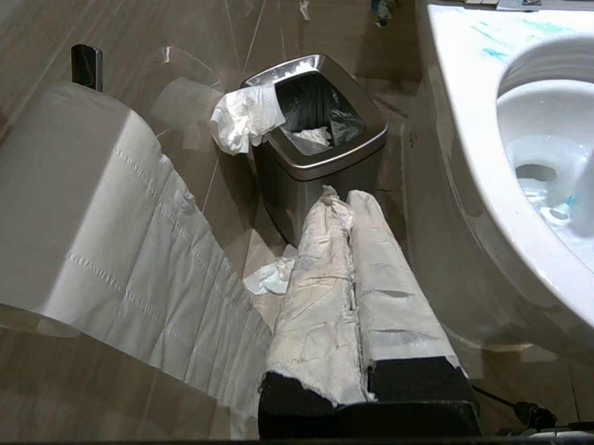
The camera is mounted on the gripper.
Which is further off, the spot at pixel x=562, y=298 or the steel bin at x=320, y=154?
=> The steel bin at x=320, y=154 is more distant.
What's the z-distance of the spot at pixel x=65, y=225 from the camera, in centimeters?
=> The camera is 15.9 centimeters from the spot at pixel x=65, y=225.
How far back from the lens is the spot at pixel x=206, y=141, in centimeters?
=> Looks like 56.8 centimeters.
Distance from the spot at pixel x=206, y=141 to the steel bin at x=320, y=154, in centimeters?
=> Roughly 16.2 centimeters.
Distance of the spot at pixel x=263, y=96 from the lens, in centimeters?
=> Around 60.4 centimeters.
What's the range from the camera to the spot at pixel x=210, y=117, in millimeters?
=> Its depth is about 567 millimeters.
